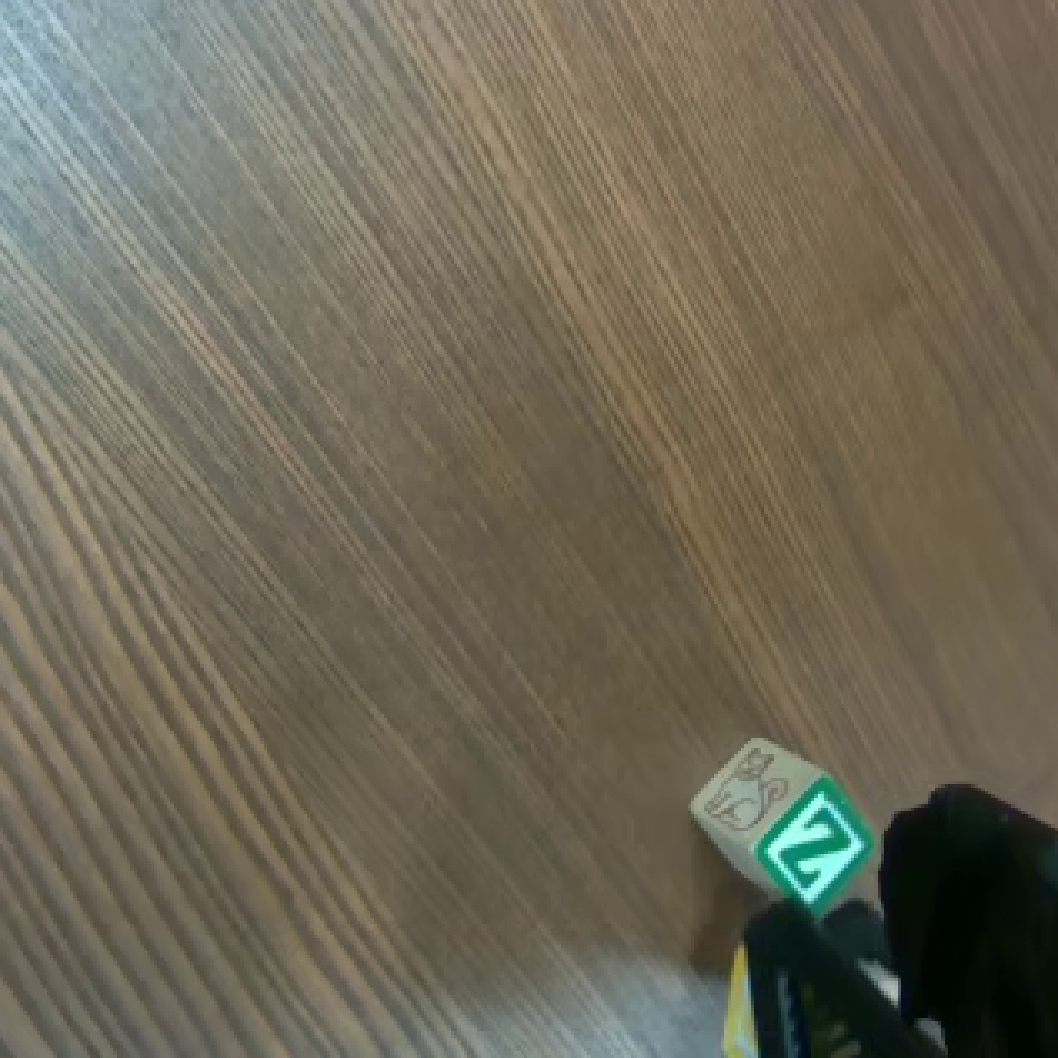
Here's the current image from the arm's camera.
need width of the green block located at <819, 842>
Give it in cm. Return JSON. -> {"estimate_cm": 3.0}
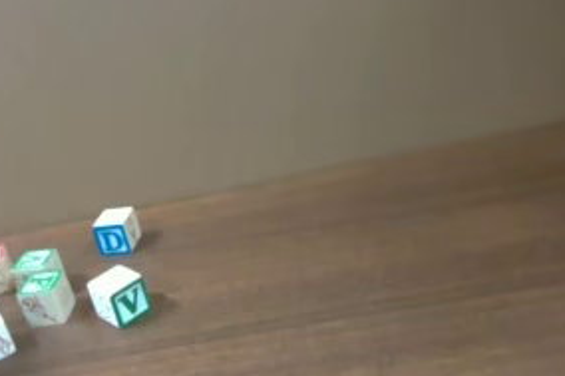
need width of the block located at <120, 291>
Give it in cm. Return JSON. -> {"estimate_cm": 4.2}
